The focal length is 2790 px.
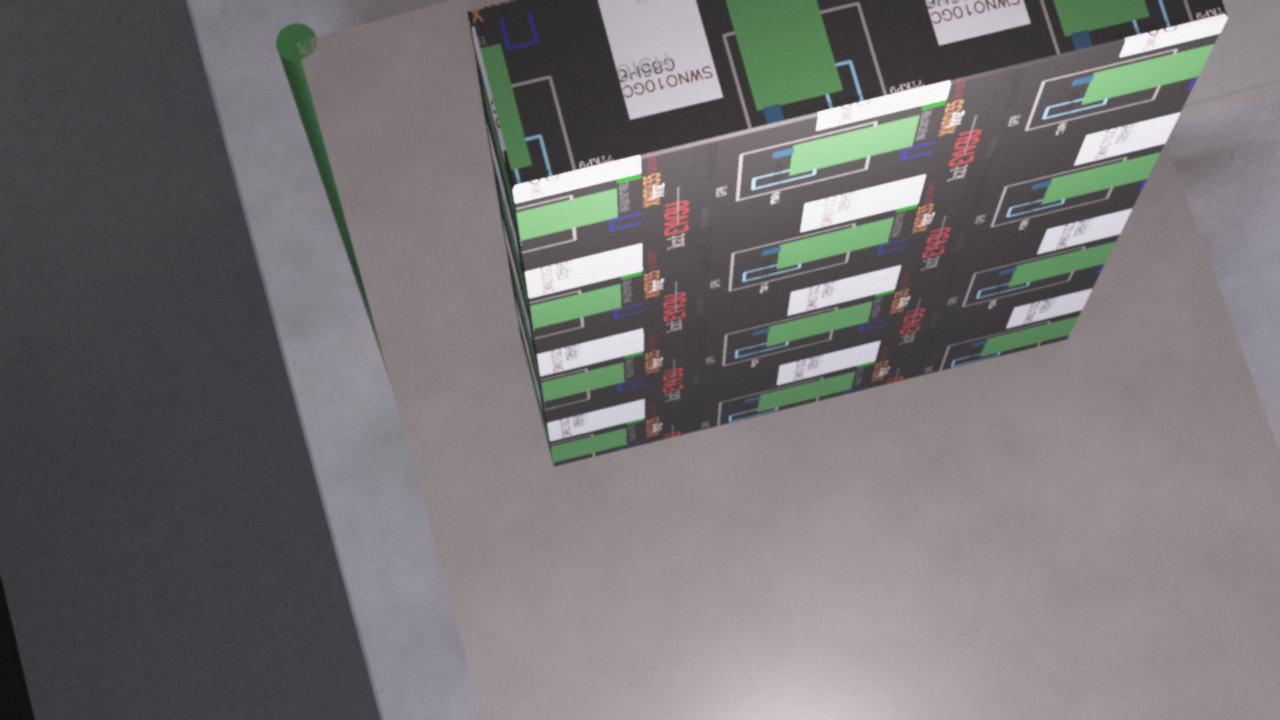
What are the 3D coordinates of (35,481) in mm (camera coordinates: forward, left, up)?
(2411, 522, -105)

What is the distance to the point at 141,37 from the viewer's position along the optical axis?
8.283 feet

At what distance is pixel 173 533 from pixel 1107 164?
165.1cm

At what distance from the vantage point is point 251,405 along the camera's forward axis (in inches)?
95.61

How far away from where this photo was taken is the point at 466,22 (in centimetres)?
108.6

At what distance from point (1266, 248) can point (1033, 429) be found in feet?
2.03

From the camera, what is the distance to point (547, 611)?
1021mm

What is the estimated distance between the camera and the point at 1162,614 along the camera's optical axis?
1020 millimetres

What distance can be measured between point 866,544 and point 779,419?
5.7 centimetres

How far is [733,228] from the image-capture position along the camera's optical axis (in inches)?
32.28

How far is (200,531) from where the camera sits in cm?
239.8

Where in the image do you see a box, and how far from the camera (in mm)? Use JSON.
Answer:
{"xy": [809, 190], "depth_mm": 804}

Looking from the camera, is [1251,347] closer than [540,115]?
No

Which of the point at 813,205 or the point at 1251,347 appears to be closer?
the point at 813,205

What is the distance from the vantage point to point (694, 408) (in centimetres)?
100.6

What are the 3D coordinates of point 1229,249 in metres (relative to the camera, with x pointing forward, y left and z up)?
(1.592, -0.336, 0.063)

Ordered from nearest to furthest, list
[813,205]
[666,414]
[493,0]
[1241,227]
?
1. [813,205]
2. [666,414]
3. [493,0]
4. [1241,227]

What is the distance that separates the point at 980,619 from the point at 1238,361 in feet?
0.46
